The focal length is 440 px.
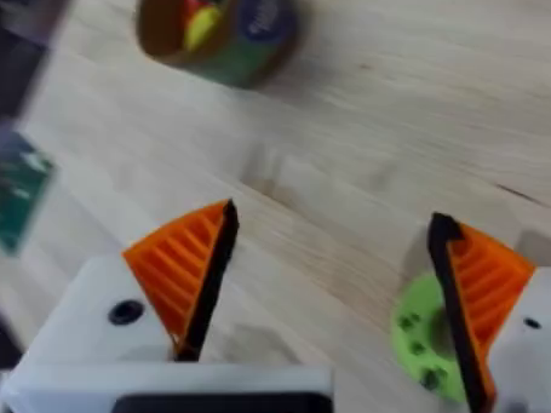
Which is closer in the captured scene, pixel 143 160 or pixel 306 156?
pixel 306 156

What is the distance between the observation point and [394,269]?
13.43 inches

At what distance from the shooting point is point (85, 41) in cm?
72.9

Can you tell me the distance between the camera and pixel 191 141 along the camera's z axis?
20.43 inches

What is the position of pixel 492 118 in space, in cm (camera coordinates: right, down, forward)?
(15.8, -6.5, 30.8)

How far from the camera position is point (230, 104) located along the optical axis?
0.49 m

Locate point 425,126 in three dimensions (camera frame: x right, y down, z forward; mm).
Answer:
(119, -64, 341)

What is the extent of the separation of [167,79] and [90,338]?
48.6 centimetres

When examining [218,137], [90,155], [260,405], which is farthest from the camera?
[90,155]

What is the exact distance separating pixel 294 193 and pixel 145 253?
24.9cm

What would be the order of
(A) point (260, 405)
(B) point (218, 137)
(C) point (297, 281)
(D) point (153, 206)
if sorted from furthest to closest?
(D) point (153, 206)
(B) point (218, 137)
(C) point (297, 281)
(A) point (260, 405)

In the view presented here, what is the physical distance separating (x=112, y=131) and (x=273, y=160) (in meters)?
0.30

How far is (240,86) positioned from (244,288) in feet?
0.68

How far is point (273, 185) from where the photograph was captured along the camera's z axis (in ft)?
1.42

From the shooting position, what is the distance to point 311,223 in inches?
15.61

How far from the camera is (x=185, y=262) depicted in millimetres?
173

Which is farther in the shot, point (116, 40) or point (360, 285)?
point (116, 40)

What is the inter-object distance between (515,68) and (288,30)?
219mm

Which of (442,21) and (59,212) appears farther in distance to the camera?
(59,212)

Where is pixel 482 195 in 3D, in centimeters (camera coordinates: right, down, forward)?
(14.9, -0.8, 30.6)

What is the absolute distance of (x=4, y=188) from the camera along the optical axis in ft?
2.56

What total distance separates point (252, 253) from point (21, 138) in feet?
1.88

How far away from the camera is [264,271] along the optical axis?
1.386 feet
